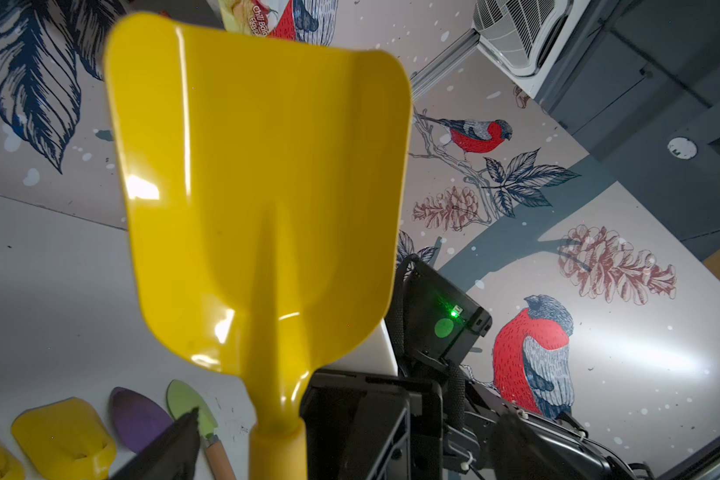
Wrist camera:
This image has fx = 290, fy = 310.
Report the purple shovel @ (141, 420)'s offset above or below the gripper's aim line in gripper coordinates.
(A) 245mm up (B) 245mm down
(B) 245mm down

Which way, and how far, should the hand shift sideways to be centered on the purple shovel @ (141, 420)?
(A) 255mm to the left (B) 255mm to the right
(A) 255mm to the left

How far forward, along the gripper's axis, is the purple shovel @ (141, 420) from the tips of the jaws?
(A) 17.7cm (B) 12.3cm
(A) 17.7cm

